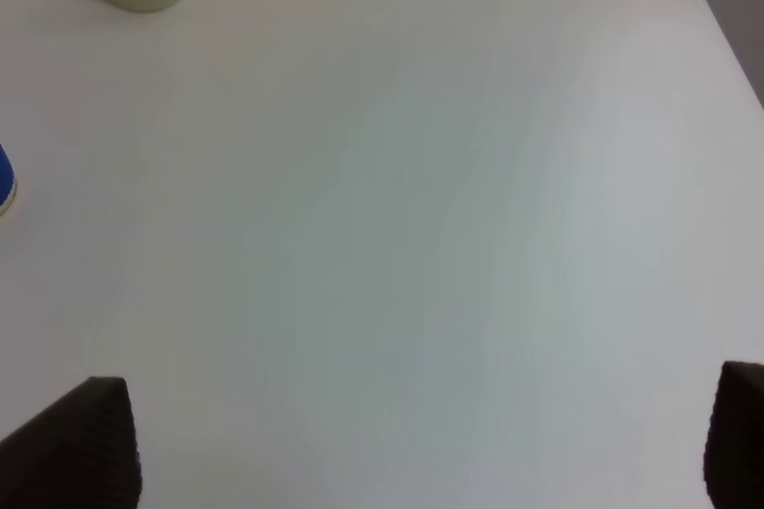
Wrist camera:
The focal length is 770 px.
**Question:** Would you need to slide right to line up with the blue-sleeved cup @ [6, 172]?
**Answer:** Nope.

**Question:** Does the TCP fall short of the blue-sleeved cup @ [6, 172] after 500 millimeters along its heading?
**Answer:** Nope.

